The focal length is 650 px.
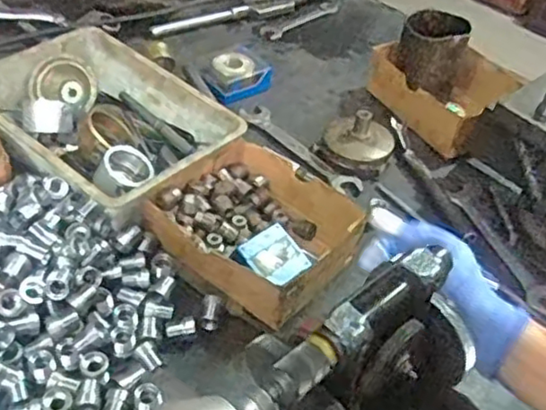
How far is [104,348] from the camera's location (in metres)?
0.482

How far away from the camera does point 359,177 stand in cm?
68.6

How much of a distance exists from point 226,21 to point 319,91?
196 millimetres

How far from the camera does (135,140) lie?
25.89 inches

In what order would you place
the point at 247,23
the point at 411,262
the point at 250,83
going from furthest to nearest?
the point at 247,23 > the point at 250,83 > the point at 411,262

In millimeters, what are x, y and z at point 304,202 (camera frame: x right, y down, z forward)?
(30, -2, 617)

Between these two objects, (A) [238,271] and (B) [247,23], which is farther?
(B) [247,23]

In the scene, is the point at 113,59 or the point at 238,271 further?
the point at 113,59

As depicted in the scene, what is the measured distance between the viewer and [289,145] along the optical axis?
2.385ft

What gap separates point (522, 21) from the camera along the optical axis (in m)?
2.488

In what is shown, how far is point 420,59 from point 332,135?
14.7cm

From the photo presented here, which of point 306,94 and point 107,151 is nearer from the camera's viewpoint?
point 107,151

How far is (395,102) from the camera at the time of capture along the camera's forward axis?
30.77 inches

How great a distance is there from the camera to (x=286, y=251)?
563 mm

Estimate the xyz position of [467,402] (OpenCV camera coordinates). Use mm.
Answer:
(152, 155, 506)

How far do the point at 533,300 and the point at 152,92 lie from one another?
0.431 metres

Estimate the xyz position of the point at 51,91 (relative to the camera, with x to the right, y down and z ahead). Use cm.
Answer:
(-23.8, -12.1, 69.0)

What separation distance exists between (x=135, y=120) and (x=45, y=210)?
15.9 cm

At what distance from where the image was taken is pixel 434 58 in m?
0.753

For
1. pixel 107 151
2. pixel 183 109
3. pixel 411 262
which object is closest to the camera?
pixel 411 262

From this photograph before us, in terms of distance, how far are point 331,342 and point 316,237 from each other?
292mm

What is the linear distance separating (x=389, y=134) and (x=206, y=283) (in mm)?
285

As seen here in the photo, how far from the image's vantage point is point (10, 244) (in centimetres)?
50.6
